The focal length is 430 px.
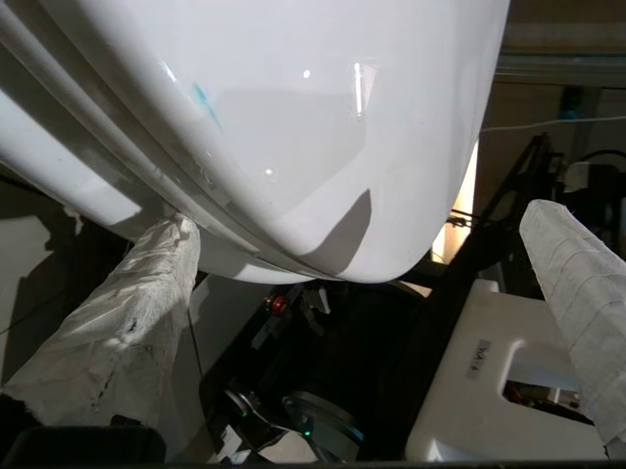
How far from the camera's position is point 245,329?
46.4 centimetres

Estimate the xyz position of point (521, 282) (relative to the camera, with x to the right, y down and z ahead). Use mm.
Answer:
(236, 54, 469)

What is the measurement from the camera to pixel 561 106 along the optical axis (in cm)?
113.3

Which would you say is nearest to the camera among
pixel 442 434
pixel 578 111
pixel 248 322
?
pixel 442 434

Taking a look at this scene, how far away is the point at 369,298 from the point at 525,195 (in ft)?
0.77

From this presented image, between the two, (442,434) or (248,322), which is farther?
(248,322)

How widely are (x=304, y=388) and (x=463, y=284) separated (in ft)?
0.63

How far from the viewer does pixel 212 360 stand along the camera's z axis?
426 mm

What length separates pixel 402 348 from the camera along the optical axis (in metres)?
0.40

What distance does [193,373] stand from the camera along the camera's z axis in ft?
1.33

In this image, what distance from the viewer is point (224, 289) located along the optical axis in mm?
417

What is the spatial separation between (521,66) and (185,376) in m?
1.13

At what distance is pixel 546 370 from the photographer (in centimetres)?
35.7

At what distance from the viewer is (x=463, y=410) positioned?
330 mm

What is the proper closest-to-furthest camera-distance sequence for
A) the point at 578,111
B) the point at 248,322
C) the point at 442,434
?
the point at 442,434 < the point at 248,322 < the point at 578,111

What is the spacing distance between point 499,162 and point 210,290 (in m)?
1.09

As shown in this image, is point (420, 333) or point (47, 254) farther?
point (47, 254)

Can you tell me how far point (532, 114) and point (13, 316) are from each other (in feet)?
4.16

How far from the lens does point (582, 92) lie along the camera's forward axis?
1.09 metres

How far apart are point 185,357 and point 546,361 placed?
12.66 inches

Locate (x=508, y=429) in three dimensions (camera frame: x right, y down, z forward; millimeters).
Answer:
(147, 146, 308)

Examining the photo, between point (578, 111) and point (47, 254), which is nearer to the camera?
point (47, 254)

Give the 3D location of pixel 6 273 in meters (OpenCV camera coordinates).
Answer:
(-0.343, 0.044, 0.480)
